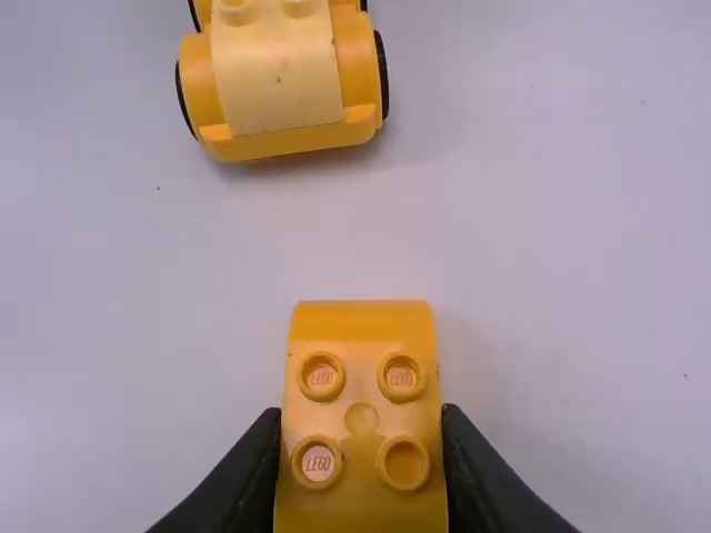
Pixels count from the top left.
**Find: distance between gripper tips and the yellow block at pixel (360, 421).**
1.2 centimetres

